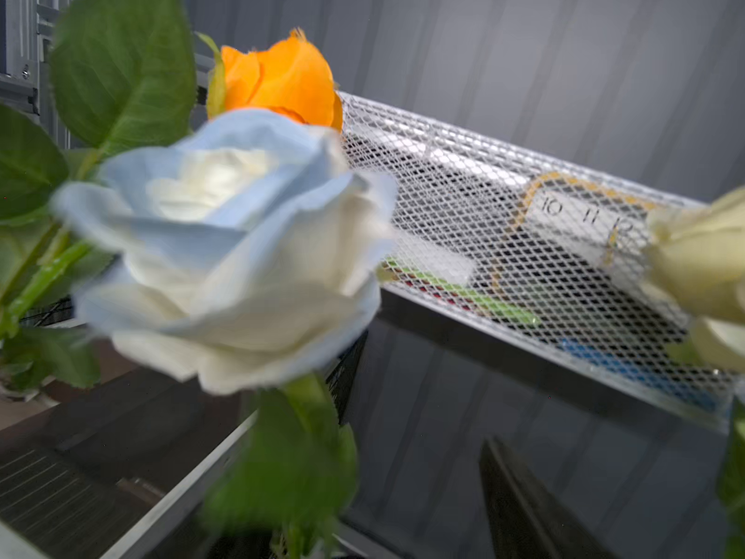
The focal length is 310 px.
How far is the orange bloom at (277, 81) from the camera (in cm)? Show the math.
Real size ~ 4.6 cm
Endpoints: (225, 84), (332, 79)
Size in pixels = sqrt((332 - 225)**2 + (84 - 79)**2) = 107 px
Depth = focal length * real size / size in pixels = 310 * 4.6 / 107 = 13.3 cm
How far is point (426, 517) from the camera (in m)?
0.393
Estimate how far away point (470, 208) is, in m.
0.227
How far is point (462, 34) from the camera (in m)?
0.288
